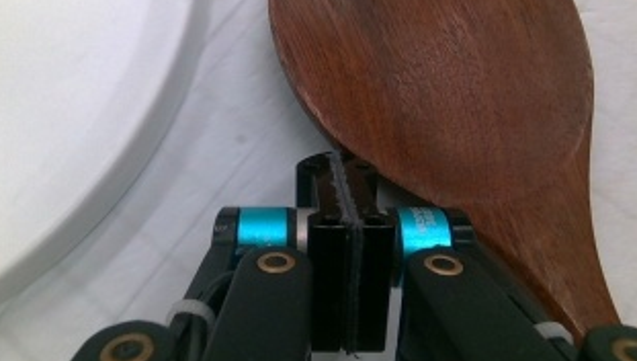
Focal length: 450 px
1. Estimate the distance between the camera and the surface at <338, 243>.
0.074 metres
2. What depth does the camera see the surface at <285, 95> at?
0.120 metres
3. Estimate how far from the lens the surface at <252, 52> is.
0.123 metres
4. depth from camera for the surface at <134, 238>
0.110 metres
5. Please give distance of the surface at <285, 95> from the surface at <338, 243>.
0.058 metres
